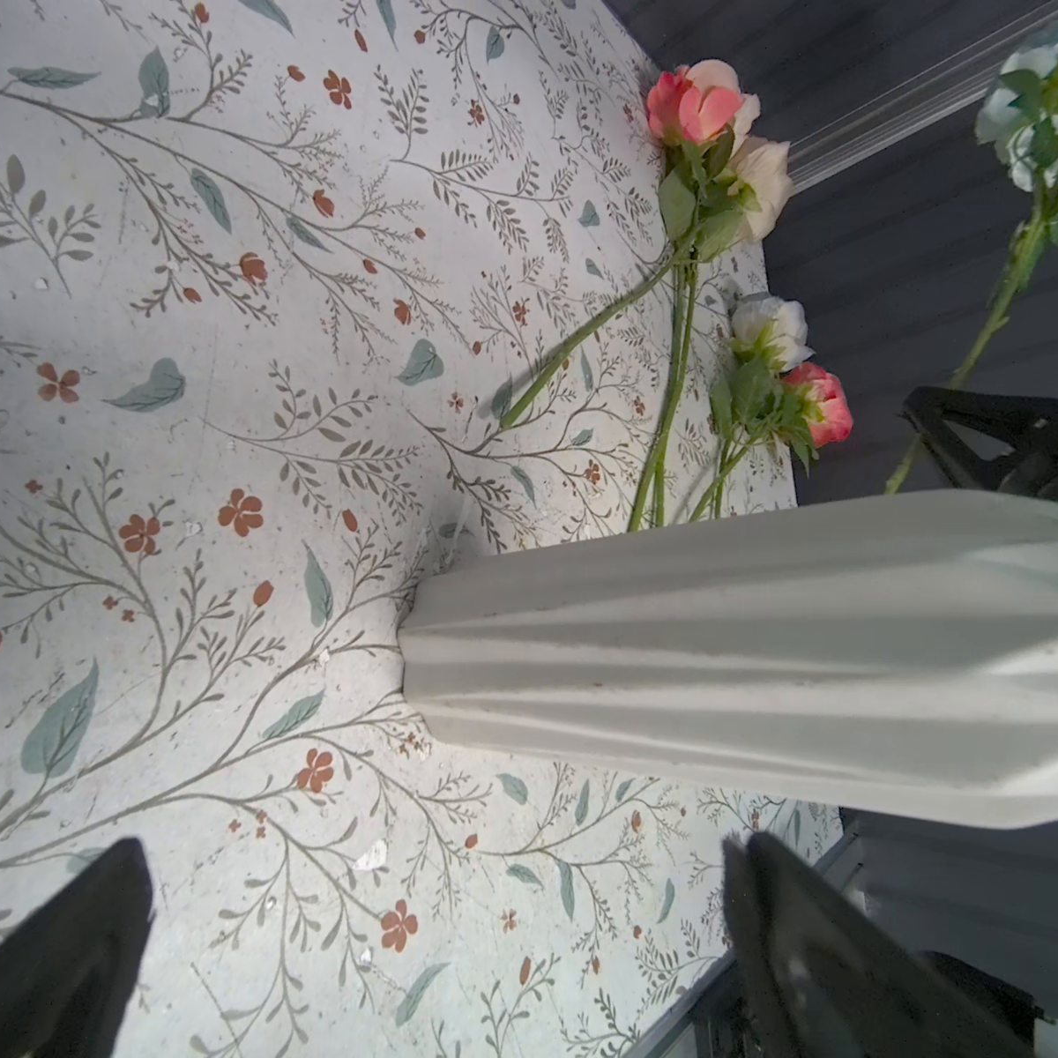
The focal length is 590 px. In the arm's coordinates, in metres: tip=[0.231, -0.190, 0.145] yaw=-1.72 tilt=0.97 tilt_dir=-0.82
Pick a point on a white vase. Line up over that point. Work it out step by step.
White vase: at (979, 659)
Spot straight below the gripper: (152, 782)
Error right in the picture: about 0.098 m
Error up in the picture: about 0.031 m
Picture right, in the arm's axes = (cos(yaw), sin(yaw)) = (cos(-1.72), sin(-1.72)) = (-0.149, -0.989)
Picture up, in the arm's axes = (-sin(yaw), cos(yaw)) = (0.989, -0.149)
Move = error right * picture right + error up * picture up = 0.098 * (-0.149, -0.989) + 0.031 * (0.989, -0.149) = (0.016, -0.102) m
Target = tip + move = (0.231, -0.190) + (0.016, -0.102) = (0.247, -0.292) m
Distance to move = sqrt(0.016^2 + (-0.102)^2) = 0.103 m
Lined up before the move (within 0.02 m)? 0.103 >= 0.02, so no
